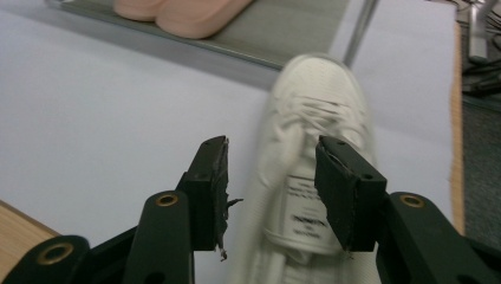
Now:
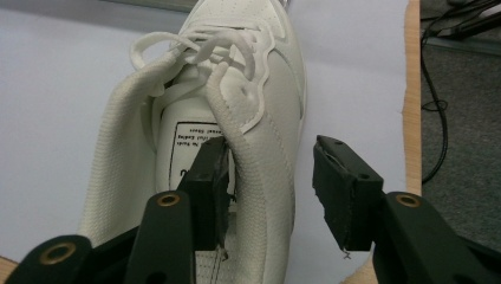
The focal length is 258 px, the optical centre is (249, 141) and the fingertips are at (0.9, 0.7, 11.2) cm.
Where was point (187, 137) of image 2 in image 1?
[296, 189]
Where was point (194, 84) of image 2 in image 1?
[304, 147]
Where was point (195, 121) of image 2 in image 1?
[302, 176]
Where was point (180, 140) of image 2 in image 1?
[290, 190]
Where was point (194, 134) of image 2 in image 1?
[302, 187]
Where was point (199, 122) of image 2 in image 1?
[305, 178]
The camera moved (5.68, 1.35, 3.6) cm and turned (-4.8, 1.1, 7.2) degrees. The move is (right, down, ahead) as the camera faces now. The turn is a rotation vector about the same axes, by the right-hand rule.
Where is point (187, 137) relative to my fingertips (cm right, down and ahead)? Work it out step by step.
In image 1: (296, 189)
Lens distortion: small
Corrected for the turn = (296, 189) rotated by (4.8, -1.1, -7.2) degrees = (295, 161)
Shift in x = 295 − 187 = 108 px
Pixels from centre = 295 − 249 = 46 px
Depth = (focal length × move right − pixels from centre × move ahead) ÷ shift = (258 × 5.68 − 46 × 3.6) ÷ 108 = (1465.44 − 165.6) ÷ 108 = 1299.84 ÷ 108 = 12.0 cm
Right of the camera = (x − centre x) × depth ÷ focal length = (187 − 249) × 12.0 ÷ 258 = -2.9 cm
Down from the camera = (y − centre y) × depth ÷ focal length = (137 − 141) × 12.0 ÷ 258 = -0.2 cm
Offset = (right, down, depth) − fingertips = (-2.9, -0.2, 12.0) − (0.9, 0.7, 11.2) = (-3.8, -0.9, 0.8) cm
If I closed now, would that point be between the fingertips? maybe
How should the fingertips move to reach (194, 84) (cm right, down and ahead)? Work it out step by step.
In image 1: (304, 147)
Lens distortion: small
Corrected for the turn = (304, 147) rotated by (4.8, -1.1, -7.2) degrees = (298, 119)
Shift in x = 298 − 194 = 104 px
Pixels from centre = 298 − 249 = 49 px
Depth = (focal length × move right − pixels from centre × move ahead) ÷ shift = (258 × 5.68 − 49 × 3.6) ÷ 104 = (1465.44 − 176.4) ÷ 104 = 1289.04 ÷ 104 = 12.4 cm
Right of the camera = (x − centre x) × depth ÷ focal length = (194 − 249) × 12.4 ÷ 258 = -2.6 cm
Down from the camera = (y − centre y) × depth ÷ focal length = (84 − 141) × 12.4 ÷ 258 = -2.7 cm
Offset = (right, down, depth) − fingertips = (-2.6, -2.7, 12.4) − (0.9, 0.7, 11.2) = (-3.5, -3.4, 1.2) cm
If I closed now, would that point be between the fingertips? no
